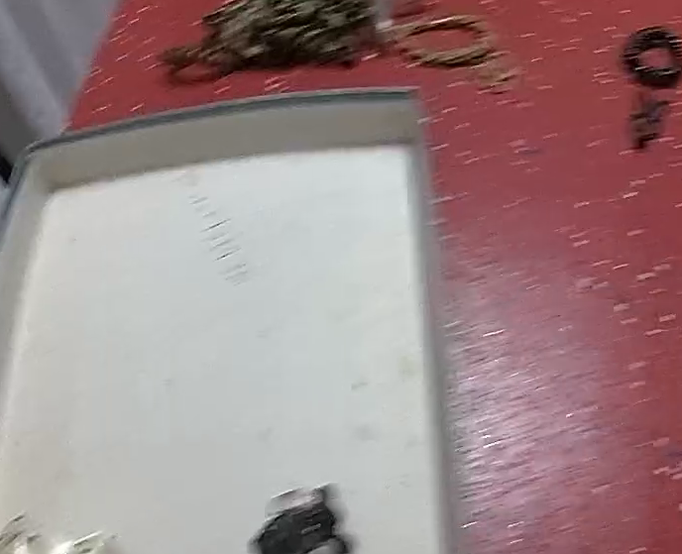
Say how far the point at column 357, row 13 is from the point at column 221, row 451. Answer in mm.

262 mm

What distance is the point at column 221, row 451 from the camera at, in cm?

23.5 cm

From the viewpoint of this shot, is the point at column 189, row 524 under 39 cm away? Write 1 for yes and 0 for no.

1

